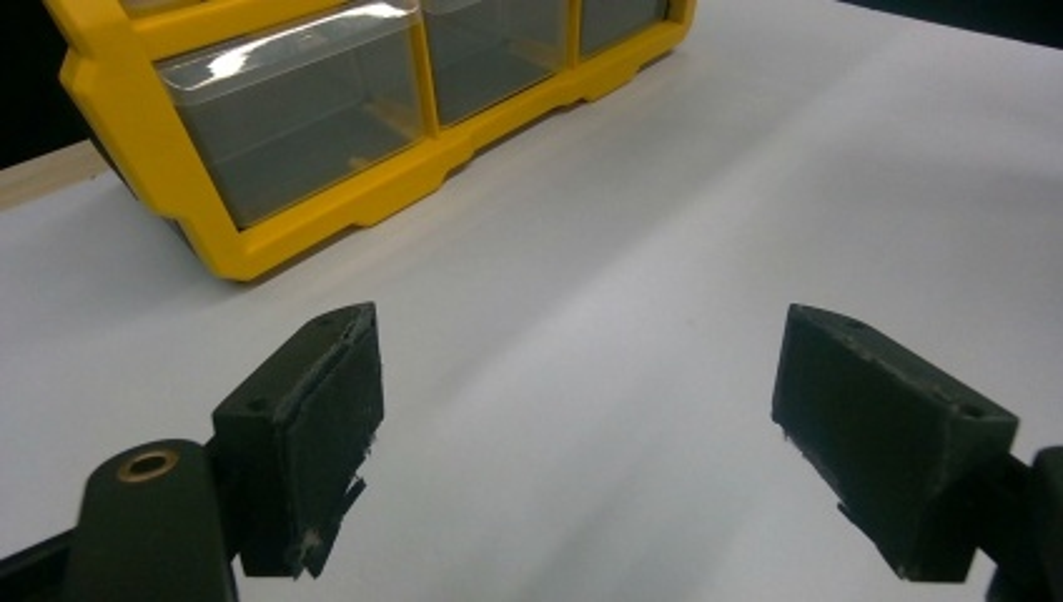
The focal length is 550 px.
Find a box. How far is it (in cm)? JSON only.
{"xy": [297, 101], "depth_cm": 24.5}
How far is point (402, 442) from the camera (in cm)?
21.6
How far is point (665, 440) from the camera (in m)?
0.217
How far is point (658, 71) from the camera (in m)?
0.425
